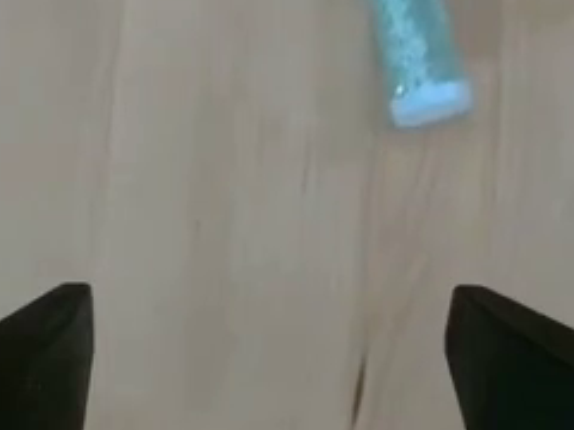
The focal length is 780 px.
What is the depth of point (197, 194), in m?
0.287
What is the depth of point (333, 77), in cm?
28.7
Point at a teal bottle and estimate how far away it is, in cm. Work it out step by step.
Location: (412, 37)
Edge pixels: (376, 38), (449, 23)
Size in the image = √((449 − 376)² + (38 − 23)²) = 75 px
Actual size ≈ 2.5 cm
Depth = focal length × actual size / size in the image = 780 × 2.5 / 75 = 26.0 cm
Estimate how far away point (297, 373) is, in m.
0.275
